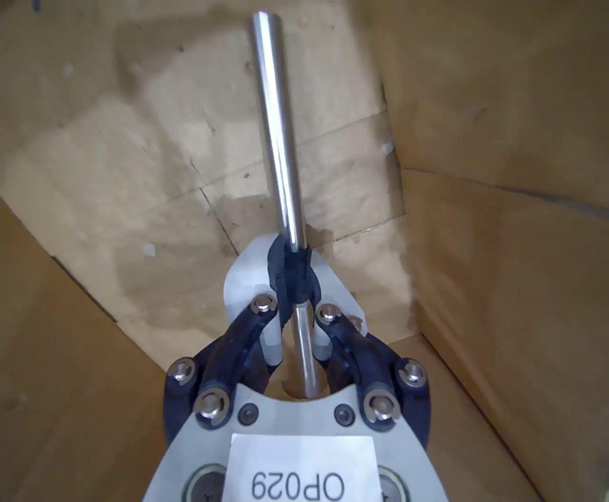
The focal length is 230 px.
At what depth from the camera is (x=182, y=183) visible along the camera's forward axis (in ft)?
1.750

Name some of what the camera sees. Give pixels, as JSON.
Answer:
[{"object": "steel rod", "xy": [279, 142]}, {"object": "box wall", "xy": [499, 120]}]

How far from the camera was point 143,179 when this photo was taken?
52.4cm

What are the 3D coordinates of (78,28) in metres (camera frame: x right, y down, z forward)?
(-0.432, -0.453, 0.383)

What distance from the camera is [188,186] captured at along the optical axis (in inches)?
21.12

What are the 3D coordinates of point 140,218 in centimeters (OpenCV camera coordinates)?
(-39.6, -9.6, 56.7)

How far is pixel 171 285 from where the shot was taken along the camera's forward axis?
661 mm

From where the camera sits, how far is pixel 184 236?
596 mm

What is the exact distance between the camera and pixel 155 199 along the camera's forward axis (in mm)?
546

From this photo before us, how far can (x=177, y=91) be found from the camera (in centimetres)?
44.9

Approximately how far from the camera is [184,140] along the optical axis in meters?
0.493
